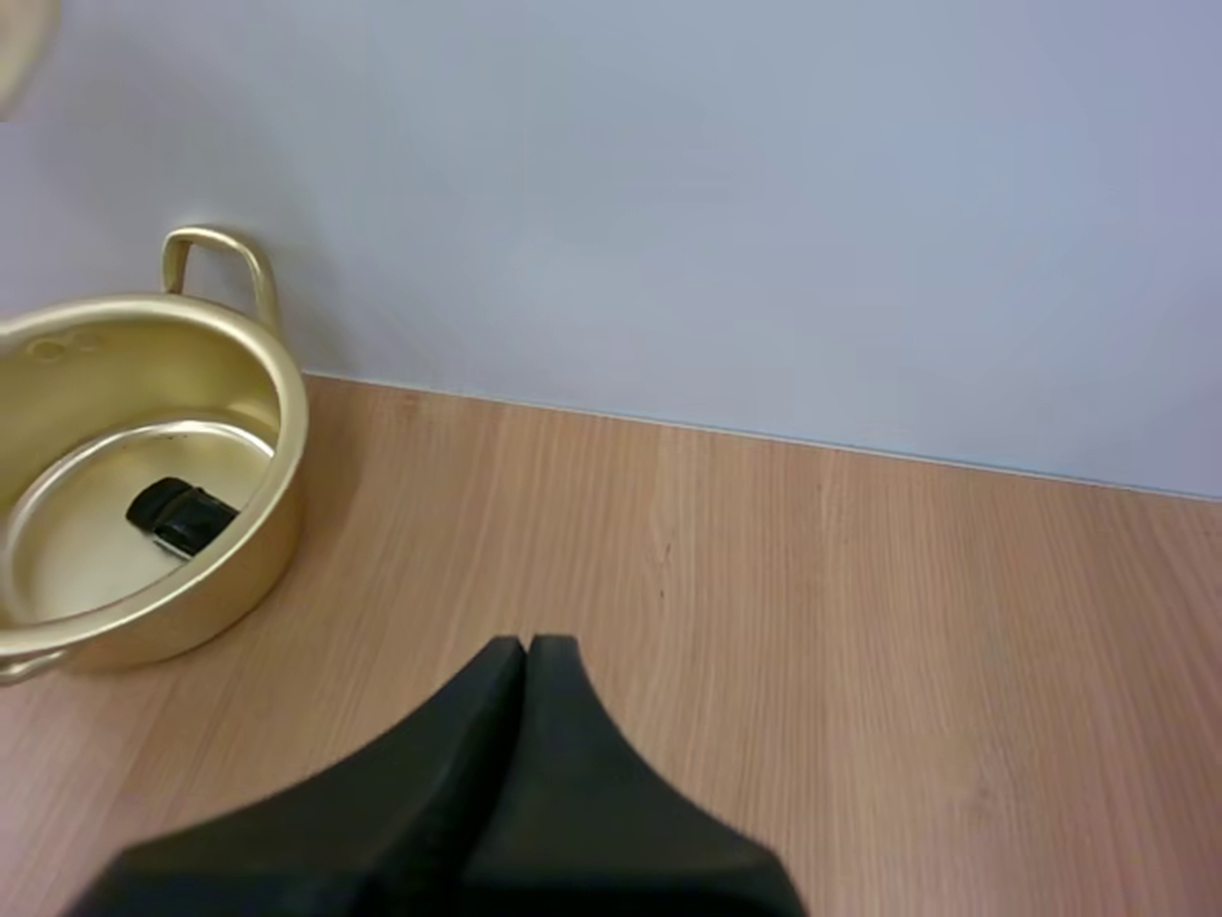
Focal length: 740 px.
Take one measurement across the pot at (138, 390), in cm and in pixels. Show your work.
Physical span: about 15.1 cm
Opposite edges: (153, 295), (153, 660)
Apparent span = 660 - 295 = 365 px
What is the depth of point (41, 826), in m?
0.263
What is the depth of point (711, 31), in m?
0.224
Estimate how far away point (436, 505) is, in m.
0.349
